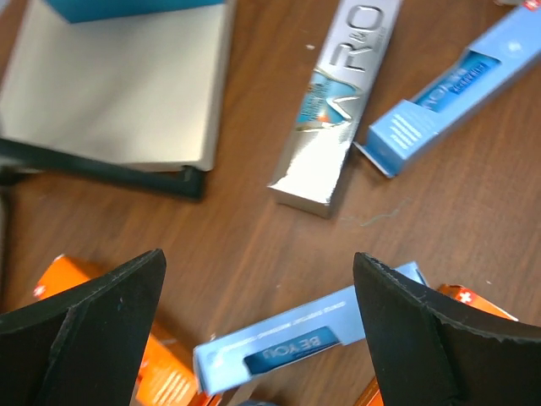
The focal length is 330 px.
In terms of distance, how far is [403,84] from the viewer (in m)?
0.282

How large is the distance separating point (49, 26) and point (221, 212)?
0.955 ft

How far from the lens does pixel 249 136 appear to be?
299 mm

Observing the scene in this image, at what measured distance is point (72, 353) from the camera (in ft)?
0.262

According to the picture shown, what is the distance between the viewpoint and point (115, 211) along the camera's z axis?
30.7 cm

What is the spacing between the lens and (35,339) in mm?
68

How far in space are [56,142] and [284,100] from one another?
0.723 ft

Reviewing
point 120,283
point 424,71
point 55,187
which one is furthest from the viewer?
point 55,187

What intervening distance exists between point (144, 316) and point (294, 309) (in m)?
0.114

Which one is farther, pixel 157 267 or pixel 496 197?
pixel 496 197

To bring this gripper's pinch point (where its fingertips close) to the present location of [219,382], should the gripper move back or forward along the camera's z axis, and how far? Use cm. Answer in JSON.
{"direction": "forward", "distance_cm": 6.4}

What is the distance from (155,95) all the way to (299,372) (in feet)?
0.866

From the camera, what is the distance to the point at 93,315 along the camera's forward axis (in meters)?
0.089

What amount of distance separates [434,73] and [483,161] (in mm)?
88

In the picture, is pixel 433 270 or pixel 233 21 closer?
pixel 433 270

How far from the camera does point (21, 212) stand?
1.082ft

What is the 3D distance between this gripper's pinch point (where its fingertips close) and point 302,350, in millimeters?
104

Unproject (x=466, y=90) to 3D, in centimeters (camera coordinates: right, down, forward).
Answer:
(13.9, -8.4, 23.8)

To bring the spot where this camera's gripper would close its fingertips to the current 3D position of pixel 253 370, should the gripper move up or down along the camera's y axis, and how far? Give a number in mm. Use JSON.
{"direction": "down", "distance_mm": 83}

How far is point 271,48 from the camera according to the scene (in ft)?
1.050

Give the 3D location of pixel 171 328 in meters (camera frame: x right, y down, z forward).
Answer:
(-0.085, 0.100, 0.267)

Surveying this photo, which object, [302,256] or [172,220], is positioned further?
[172,220]

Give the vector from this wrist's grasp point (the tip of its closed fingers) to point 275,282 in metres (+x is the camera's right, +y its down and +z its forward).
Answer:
(0.008, 0.036, 0.112)

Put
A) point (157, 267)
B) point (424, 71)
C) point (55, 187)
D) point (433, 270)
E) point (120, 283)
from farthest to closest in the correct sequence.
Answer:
point (55, 187) > point (424, 71) > point (433, 270) > point (157, 267) > point (120, 283)

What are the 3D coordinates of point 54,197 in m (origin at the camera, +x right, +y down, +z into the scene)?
(-0.222, -0.008, 0.326)

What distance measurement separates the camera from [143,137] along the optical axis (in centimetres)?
29.0
